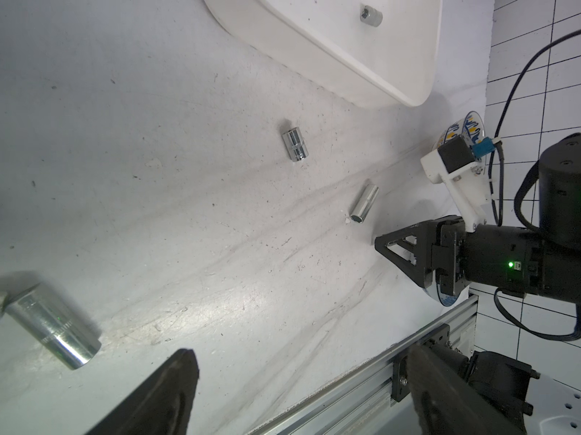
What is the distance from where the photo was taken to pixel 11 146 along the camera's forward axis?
0.409 ft

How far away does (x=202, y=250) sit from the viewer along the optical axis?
19.2cm

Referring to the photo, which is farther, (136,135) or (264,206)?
(264,206)

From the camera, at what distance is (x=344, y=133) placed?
0.922 ft

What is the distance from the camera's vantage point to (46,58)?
129 millimetres

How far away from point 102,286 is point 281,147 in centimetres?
16.9

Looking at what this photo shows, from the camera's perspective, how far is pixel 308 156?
249 millimetres

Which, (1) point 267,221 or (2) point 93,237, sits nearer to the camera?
(2) point 93,237

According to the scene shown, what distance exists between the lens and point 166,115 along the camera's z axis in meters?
0.167

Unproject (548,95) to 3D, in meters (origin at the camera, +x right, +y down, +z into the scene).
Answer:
(0.539, -0.240, 0.508)

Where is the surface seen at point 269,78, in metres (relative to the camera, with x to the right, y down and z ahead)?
(-0.018, -0.114, 0.213)

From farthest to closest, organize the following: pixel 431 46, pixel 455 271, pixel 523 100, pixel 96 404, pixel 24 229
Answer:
pixel 523 100 → pixel 431 46 → pixel 455 271 → pixel 96 404 → pixel 24 229

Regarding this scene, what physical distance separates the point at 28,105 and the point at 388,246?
1.104ft

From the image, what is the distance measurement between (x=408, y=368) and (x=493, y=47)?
30.46 inches

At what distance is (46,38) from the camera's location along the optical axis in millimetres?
129

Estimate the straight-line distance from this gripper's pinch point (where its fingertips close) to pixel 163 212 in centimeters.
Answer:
12.9

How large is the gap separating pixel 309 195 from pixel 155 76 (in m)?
0.159

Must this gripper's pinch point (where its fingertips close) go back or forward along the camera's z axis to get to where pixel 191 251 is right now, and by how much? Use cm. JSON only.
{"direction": "forward", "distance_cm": 9.1}

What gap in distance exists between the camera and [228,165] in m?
0.198

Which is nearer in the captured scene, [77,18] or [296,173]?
[77,18]

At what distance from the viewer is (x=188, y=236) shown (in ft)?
0.601

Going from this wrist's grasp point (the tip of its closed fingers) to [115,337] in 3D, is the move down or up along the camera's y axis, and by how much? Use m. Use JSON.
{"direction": "down", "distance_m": 0.024}

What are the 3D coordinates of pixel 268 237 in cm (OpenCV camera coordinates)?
(-2.0, 1.7, 22.9)

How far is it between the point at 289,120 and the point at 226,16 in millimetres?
88

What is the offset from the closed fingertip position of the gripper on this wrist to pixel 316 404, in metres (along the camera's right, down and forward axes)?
(0.031, 0.158, 0.196)

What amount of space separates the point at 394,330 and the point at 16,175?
0.461 meters

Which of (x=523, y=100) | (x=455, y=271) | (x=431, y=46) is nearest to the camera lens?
(x=455, y=271)
